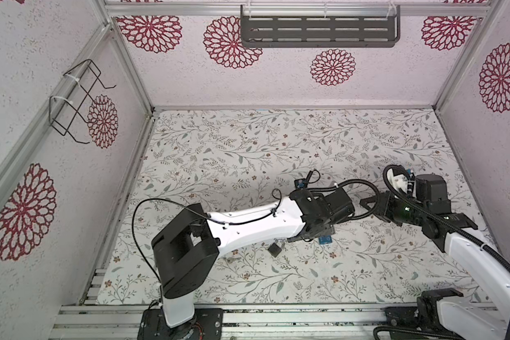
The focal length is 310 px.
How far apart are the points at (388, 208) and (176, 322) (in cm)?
52.9
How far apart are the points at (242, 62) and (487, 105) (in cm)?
84.7
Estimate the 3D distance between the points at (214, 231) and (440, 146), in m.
0.955
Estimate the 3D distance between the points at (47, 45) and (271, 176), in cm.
70.6
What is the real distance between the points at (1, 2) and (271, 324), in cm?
92.4
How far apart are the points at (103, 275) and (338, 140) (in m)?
0.846
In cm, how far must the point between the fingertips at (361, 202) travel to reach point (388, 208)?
10.9
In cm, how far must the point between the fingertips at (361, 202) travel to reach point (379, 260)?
17.8
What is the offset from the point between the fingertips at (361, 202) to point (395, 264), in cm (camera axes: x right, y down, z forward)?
9.8, 17.6, 1.5
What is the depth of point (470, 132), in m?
1.097
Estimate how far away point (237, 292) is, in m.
0.806
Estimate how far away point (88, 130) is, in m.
0.899
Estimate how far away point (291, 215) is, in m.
0.552
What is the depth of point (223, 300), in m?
0.793
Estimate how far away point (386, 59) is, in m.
1.124
